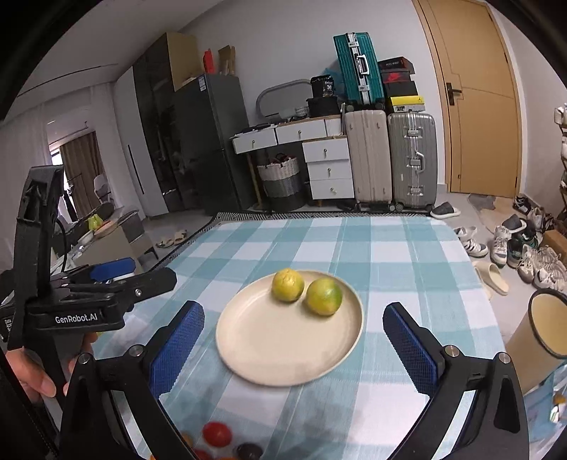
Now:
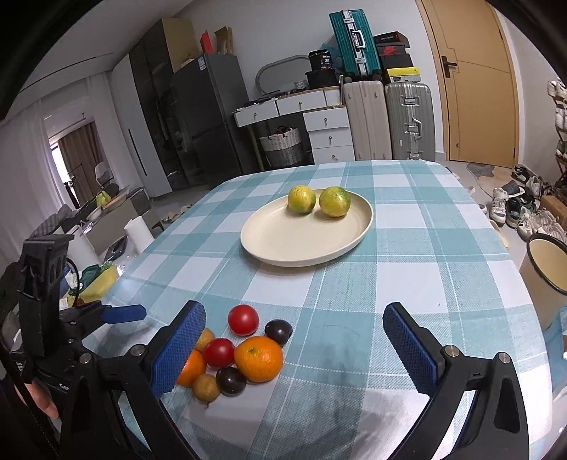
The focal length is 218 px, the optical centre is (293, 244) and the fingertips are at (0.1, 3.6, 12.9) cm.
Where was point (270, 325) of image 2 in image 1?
[242, 448]
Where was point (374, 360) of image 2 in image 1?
out of view
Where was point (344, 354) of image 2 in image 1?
out of view
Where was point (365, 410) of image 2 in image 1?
out of view
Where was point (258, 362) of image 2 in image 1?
out of view
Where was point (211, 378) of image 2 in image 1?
out of view
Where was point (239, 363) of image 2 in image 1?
out of view
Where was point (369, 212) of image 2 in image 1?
[359, 315]
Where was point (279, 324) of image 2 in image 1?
[251, 447]
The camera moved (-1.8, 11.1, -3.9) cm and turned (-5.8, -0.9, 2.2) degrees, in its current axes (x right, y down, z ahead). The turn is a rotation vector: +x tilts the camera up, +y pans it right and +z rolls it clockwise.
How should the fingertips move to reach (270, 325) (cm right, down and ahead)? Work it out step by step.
Same point in image 1: (242, 448)
Lens distortion: too large to triangulate
Estimated depth ~ 19.6 cm
Right of the camera ~ -2.2 cm
Down from the camera ~ 7.7 cm
Offset = (right, down, depth) - fingertips = (-2.2, 7.7, 19.6) - (0.1, 3.6, 12.9) = (-2.3, 4.1, 6.7) cm
Between the fingers? no
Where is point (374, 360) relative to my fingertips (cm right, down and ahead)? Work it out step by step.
Same point in image 1: out of view, so can't triangulate
Estimated depth ~ 16.3 cm
Right of the camera ~ 7.1 cm
Down from the camera ~ 10.2 cm
Offset = (right, down, depth) - fingertips = (7.1, 10.2, 16.3) - (0.1, 3.6, 12.9) = (7.0, 6.6, 3.4) cm
Between the fingers? no
